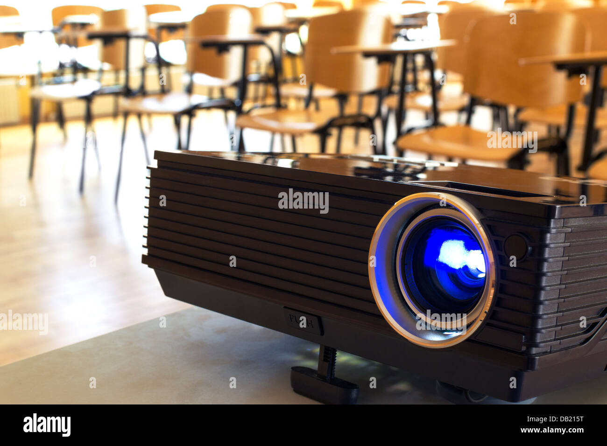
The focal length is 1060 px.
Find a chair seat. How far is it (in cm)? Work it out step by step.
Pixel: (455, 144)
Opposite edges: (398, 138), (519, 150)
Apparent size = √((519 - 398)² + (150 - 138)²) = 122 px
Physical size ≈ 37.1 cm
Distance from the camera = focal length · physical size / apparent size = 1060 · 37.1 / 122 = 322.3 cm
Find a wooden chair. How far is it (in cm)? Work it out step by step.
Pixel: (194, 68)
Opposite edges: (114, 199), (245, 8)
Apparent size = √((245 - 114)² + (199 - 8)²) = 232 px
Physical size ≈ 93.5 cm
Distance from the camera = focal length · physical size / apparent size = 1060 · 93.5 / 232 = 427.2 cm
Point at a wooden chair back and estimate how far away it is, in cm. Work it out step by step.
Pixel: (519, 44)
Opposite edges: (467, 67), (585, 49)
Apparent size = √((585 - 467)² + (67 - 49)²) = 119 px
Physical size ≈ 37.6 cm
Distance from the camera = focal length · physical size / apparent size = 1060 · 37.6 / 119 = 334.9 cm
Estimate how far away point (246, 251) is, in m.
1.949
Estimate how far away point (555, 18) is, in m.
3.354
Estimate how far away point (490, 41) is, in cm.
337.1
